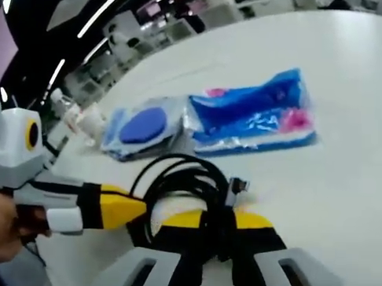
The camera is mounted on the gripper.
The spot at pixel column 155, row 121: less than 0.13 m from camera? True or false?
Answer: False.
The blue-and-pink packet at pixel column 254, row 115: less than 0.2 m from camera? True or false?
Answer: True.
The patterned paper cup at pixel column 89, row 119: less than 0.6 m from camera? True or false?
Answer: True.
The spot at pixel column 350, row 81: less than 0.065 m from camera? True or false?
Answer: False.
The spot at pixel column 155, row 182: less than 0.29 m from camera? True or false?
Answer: True.
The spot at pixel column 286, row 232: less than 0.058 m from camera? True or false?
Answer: False.
